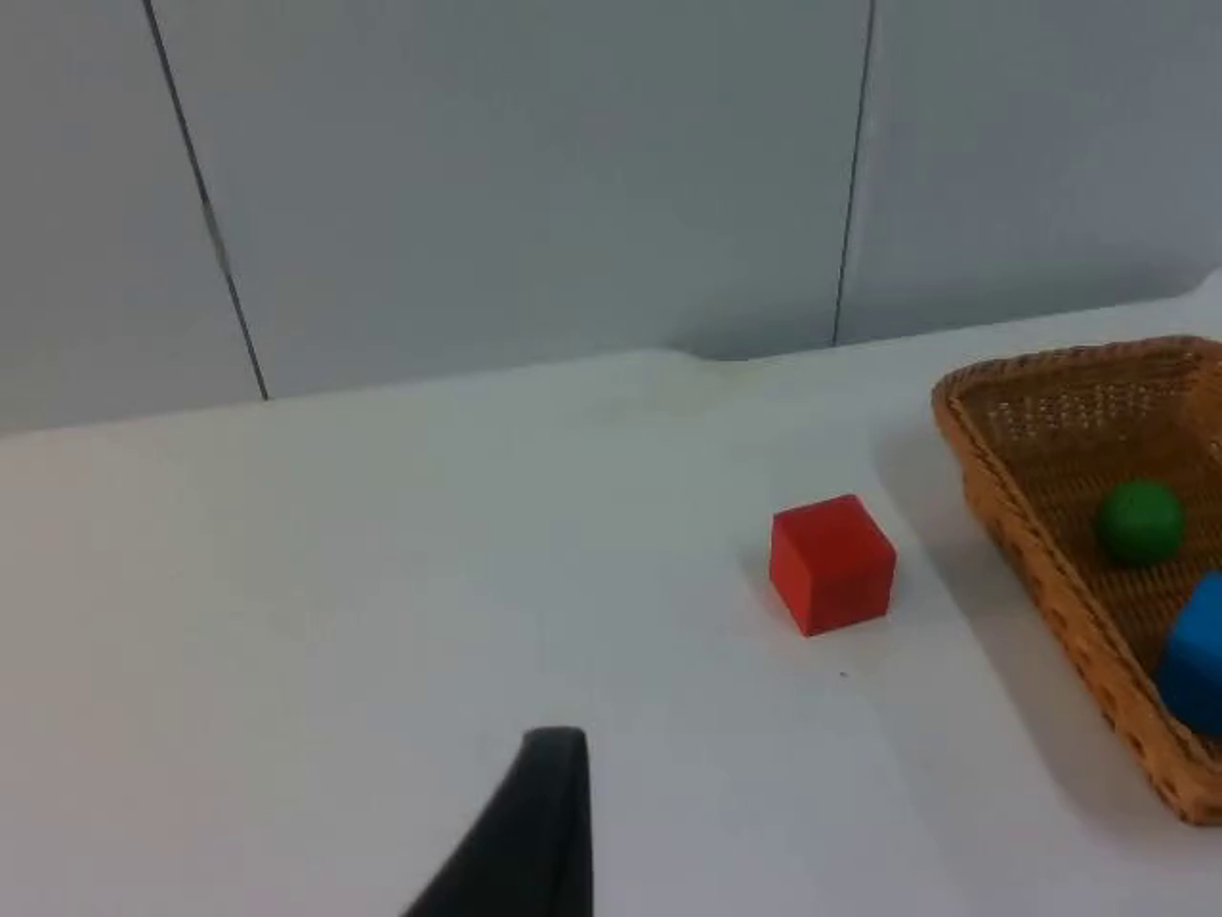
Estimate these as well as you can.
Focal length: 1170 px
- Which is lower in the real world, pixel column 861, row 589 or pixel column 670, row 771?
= pixel column 670, row 771
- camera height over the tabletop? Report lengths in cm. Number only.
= 46.1
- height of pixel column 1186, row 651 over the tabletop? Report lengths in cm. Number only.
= 6.0
